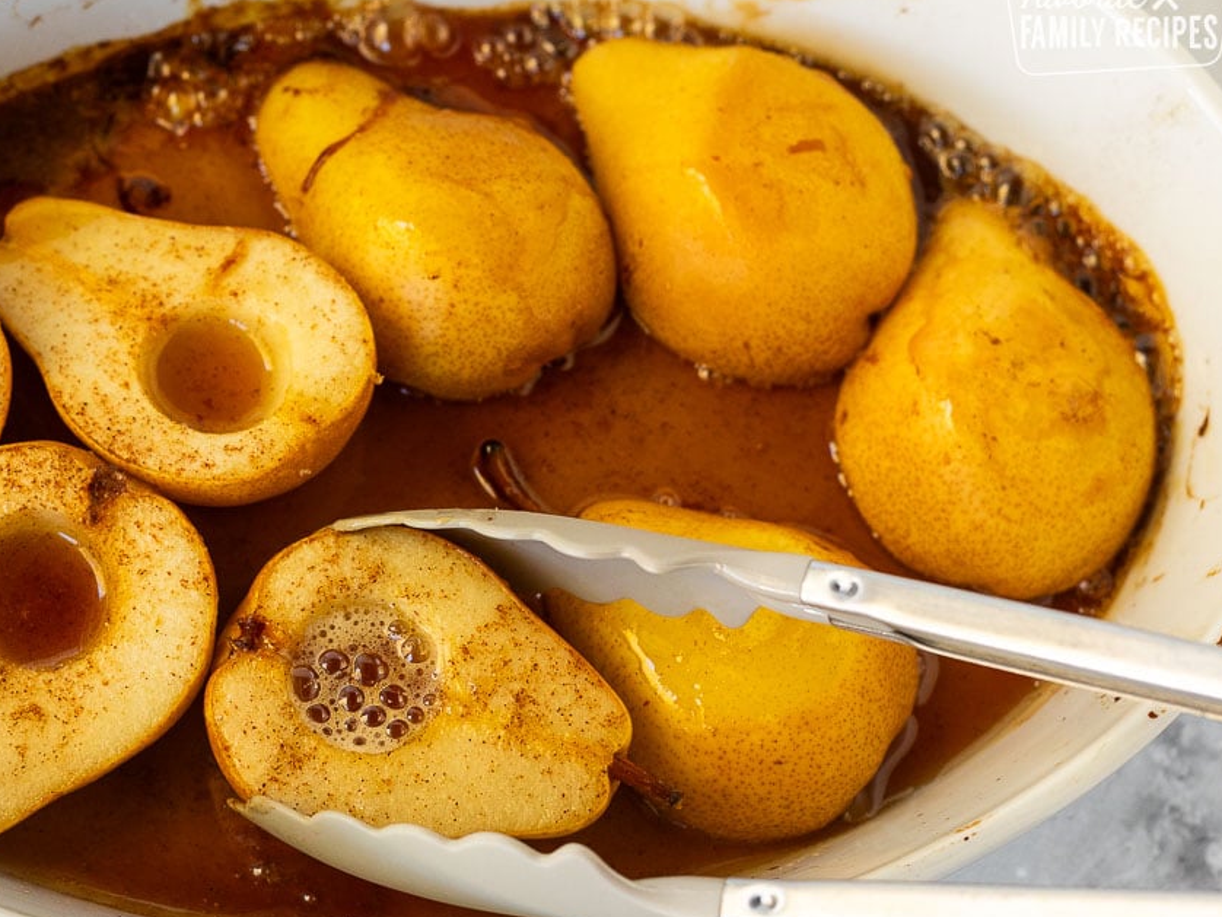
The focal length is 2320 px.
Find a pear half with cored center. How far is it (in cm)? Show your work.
Position in the image: (409, 693)
Edge pixels: (226, 636), (616, 755)
Span in the image = √((616 − 226)² + (755 − 636)²) = 408 px
Physical span ≈ 8.1 cm
Distance from the camera = focal length × physical span ÷ span in the image = 2320 × 8.1 ÷ 408 = 46.1 cm
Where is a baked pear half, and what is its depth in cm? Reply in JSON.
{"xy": [29, 639], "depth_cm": 46.5}
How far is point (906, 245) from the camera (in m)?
0.505
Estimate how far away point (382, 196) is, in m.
0.488
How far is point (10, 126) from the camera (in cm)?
52.1
